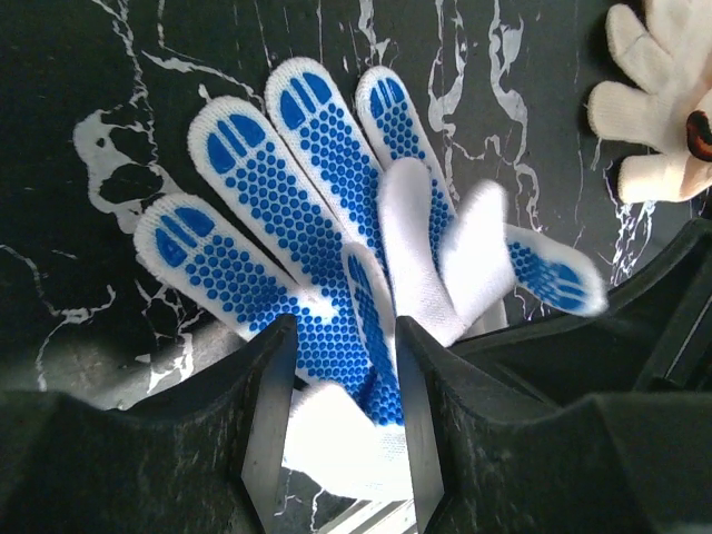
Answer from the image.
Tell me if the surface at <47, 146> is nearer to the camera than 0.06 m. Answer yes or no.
No.
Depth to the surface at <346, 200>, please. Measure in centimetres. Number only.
17
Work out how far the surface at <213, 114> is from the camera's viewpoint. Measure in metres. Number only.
0.13
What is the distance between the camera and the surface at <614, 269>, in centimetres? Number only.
31
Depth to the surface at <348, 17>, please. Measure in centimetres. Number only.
15
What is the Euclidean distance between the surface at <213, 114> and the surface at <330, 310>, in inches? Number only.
3
